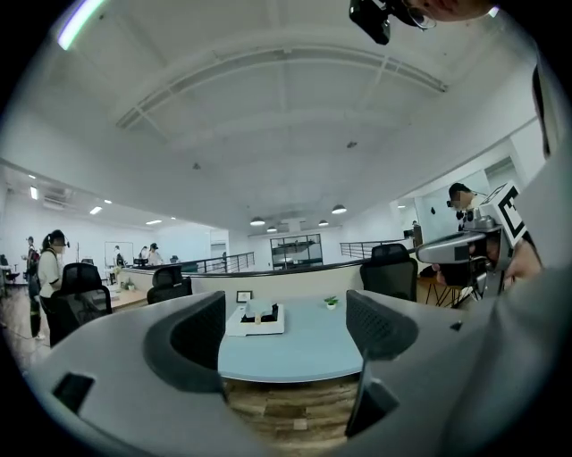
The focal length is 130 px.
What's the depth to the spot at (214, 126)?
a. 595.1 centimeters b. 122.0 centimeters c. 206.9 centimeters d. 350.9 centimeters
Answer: c
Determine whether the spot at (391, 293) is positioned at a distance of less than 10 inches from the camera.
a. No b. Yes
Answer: a
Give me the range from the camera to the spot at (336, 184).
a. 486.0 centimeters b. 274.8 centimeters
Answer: a
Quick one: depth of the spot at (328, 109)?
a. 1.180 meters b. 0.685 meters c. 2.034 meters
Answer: c
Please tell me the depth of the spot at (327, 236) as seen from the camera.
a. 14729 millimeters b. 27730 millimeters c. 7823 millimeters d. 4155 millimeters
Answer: c
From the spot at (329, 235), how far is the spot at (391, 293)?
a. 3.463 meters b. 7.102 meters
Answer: b
